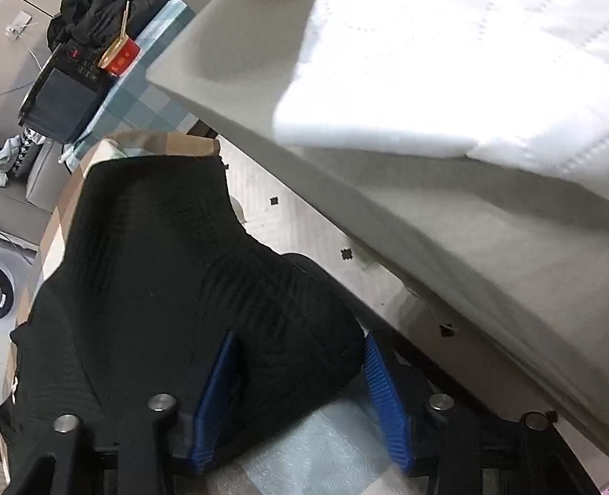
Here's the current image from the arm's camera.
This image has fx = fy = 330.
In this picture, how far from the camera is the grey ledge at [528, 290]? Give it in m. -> The estimated depth of the grey ledge at [528, 290] from the camera is 0.044 meters.
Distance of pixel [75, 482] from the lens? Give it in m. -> The camera is separated from pixel [75, 482] by 0.045 meters.
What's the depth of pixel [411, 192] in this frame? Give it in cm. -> In this image, the depth of pixel [411, 192] is roughly 6.0 centimeters.
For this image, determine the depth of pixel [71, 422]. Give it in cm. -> Looking through the camera, pixel [71, 422] is about 6.0 centimeters away.
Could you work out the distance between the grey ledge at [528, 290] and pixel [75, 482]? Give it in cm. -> The grey ledge at [528, 290] and pixel [75, 482] are 9.6 centimeters apart.
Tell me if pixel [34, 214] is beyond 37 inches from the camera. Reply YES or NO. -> YES
